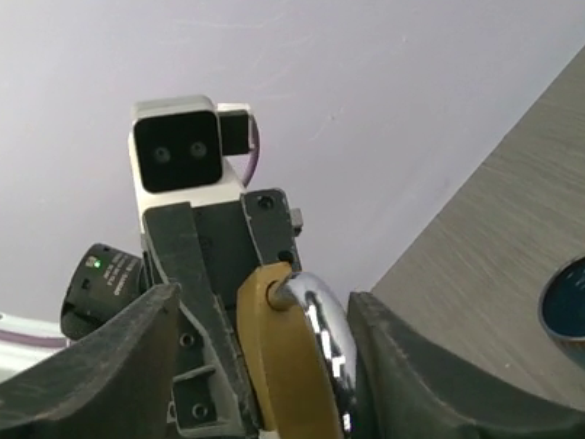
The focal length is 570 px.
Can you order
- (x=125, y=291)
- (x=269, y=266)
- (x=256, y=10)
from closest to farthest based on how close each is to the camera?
(x=269, y=266) < (x=125, y=291) < (x=256, y=10)

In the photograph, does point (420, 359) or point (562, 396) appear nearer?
point (420, 359)

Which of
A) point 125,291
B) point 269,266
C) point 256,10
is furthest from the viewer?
point 256,10

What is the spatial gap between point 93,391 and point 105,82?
2.217 feet

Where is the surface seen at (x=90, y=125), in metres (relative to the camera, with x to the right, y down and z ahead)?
(-0.254, -0.118, 0.707)

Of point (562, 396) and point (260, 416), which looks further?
point (562, 396)

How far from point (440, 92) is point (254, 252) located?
57.0 cm

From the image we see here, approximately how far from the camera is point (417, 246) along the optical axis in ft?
2.382

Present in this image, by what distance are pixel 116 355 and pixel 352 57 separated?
682 millimetres

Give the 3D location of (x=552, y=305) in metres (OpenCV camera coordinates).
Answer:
(0.191, 0.064, 0.423)

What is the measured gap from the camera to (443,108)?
767mm

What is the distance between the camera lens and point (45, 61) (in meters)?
0.675

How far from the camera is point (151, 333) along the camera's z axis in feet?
0.367

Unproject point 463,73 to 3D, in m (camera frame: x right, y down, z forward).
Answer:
(0.224, -0.191, 0.757)

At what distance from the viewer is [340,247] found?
81.0 cm

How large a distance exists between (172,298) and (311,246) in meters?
0.673

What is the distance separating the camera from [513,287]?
0.547m

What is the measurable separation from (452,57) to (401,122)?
0.104 m

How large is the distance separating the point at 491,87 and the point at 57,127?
22.25 inches

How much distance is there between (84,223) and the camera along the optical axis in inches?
29.38

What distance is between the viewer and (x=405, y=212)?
31.81 inches

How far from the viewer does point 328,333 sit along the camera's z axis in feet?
0.360

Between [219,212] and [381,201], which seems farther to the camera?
[381,201]
